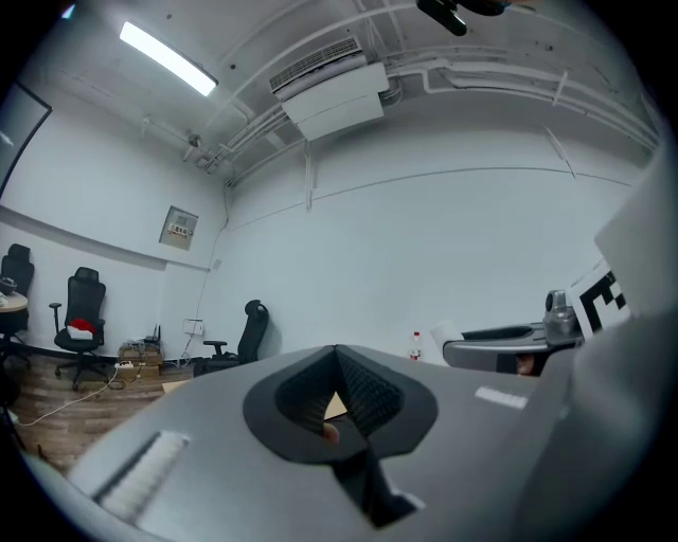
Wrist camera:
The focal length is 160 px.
Q1. What's nearer the camera in this picture, point (467, 319) or point (270, 308)? Answer in a sentence.
A1. The nearer one is point (467, 319).

Q2. What's nearer the camera in this picture, point (301, 268) or point (397, 302)? Answer in a sentence.
A2. The nearer one is point (397, 302).

Q3. What's nearer the camera in this picture, point (194, 325) or point (325, 127)? Answer in a sentence.
A3. The nearer one is point (325, 127).

Q4. Depth estimate for point (314, 192), please. Tell me briefly.
A4. 1.68 meters or so.

Q5. Using depth, how far is point (301, 268) from point (270, 308)? Tell me briefly.
A5. Close to 0.54 meters.

